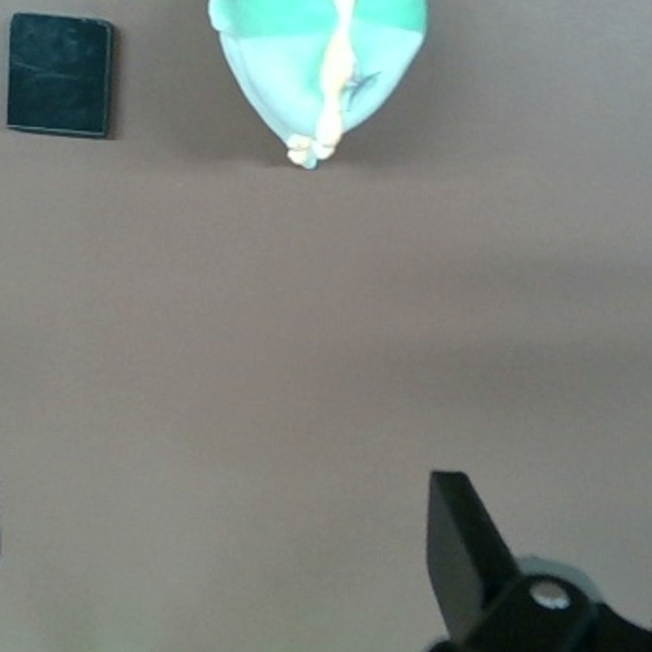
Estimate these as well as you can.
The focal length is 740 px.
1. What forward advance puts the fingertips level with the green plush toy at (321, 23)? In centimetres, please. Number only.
21.3
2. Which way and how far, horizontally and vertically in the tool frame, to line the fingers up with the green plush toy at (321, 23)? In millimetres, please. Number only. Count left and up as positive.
[-39, 133]
